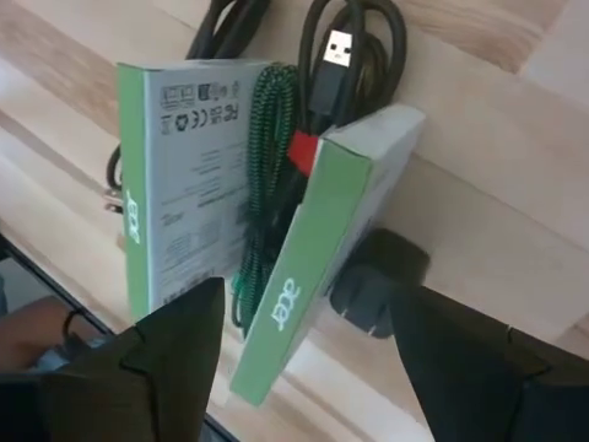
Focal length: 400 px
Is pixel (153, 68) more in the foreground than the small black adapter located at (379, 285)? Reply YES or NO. YES
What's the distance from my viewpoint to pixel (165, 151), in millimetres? 145 millimetres
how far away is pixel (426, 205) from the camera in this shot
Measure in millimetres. 188 millimetres
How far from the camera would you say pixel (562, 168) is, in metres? 0.160 metres
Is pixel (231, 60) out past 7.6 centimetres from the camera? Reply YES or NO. YES
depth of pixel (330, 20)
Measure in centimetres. 17.7 centimetres
